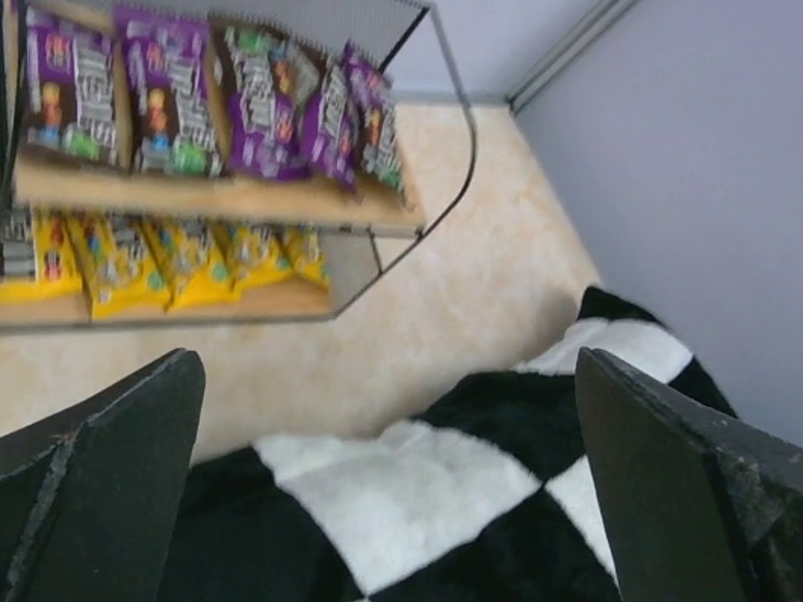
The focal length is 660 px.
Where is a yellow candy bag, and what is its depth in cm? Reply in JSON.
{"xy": [120, 271], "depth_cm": 49.4}
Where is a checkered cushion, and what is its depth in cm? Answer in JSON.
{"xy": [418, 531], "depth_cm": 40.6}
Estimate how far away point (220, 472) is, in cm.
43.8
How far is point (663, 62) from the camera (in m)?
0.88
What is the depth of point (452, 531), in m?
0.41
